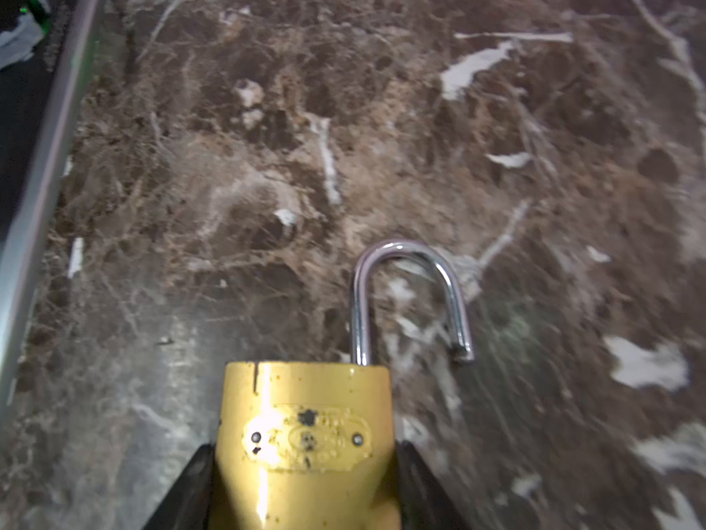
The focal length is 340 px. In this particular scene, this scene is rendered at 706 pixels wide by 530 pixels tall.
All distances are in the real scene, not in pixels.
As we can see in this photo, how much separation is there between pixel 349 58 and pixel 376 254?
0.099 m

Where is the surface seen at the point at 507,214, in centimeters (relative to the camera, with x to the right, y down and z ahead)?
(5.7, -1.8, 14.1)

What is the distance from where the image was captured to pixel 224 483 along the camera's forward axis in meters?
0.079

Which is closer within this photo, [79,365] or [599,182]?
[79,365]

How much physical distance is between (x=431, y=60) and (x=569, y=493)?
6.57 inches

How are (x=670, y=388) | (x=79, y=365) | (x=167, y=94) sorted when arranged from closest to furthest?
(x=79, y=365), (x=670, y=388), (x=167, y=94)

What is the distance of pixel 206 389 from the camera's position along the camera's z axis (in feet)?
0.338

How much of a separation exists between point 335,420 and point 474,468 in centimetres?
4.8

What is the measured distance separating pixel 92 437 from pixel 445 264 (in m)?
0.127

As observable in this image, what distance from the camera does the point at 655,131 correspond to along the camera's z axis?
166 mm

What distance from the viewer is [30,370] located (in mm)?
98

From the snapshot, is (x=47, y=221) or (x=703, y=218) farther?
(x=703, y=218)

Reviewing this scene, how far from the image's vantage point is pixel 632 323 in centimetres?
12.9

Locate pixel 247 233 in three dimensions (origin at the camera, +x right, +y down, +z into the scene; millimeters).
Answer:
(-41, -11, 126)

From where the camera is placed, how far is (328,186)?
138 mm

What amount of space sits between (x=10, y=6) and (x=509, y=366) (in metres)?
0.239

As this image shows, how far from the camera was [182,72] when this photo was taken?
0.507ft

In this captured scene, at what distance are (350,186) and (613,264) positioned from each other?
0.320ft

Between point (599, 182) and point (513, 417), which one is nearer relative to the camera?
point (513, 417)

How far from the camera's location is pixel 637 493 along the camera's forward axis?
0.355 feet

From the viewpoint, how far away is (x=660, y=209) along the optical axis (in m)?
0.149

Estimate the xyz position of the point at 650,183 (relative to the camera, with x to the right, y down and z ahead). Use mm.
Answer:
(114, -30, 154)

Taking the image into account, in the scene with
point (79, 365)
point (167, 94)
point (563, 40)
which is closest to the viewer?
point (79, 365)
